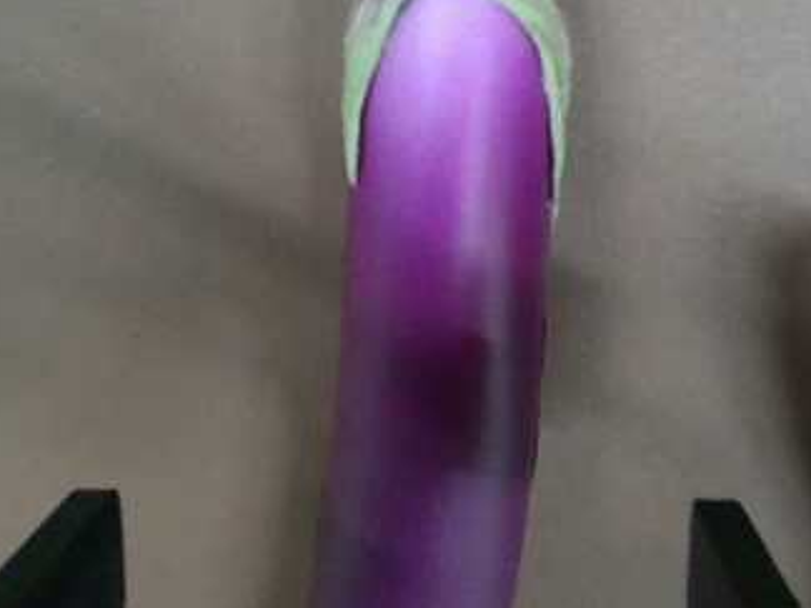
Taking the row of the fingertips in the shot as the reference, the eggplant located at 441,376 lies above it.
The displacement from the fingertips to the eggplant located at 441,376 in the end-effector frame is 6 mm right, 35 mm up and 15 mm back.
